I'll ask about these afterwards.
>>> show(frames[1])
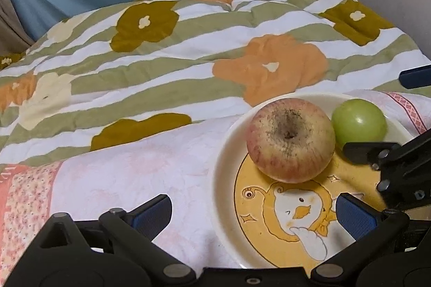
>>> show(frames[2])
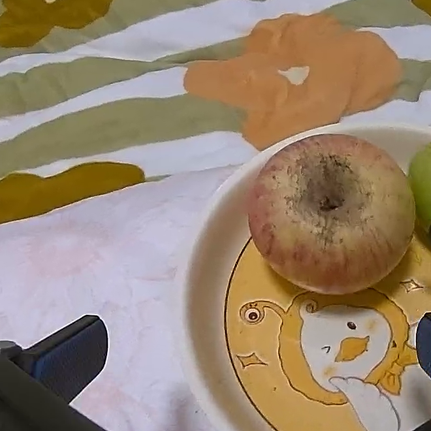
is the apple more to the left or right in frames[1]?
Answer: Right
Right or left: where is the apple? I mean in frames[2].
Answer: Right
